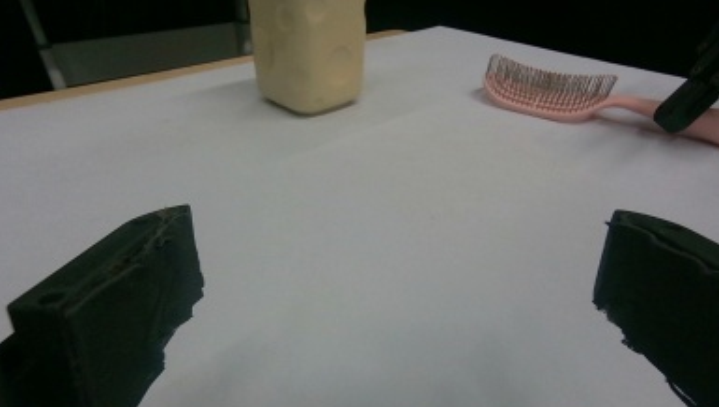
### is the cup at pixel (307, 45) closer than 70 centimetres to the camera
yes

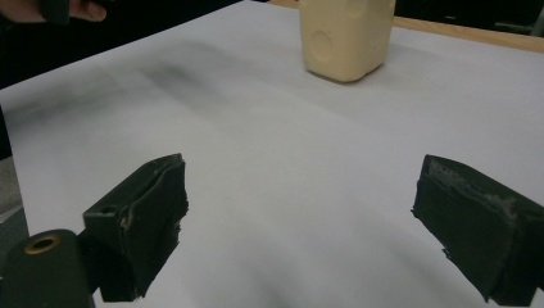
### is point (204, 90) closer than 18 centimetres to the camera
no

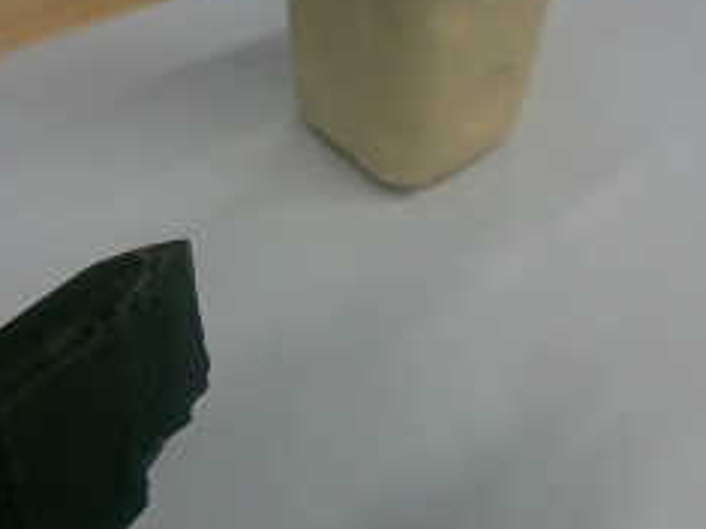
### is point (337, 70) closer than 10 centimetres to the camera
no

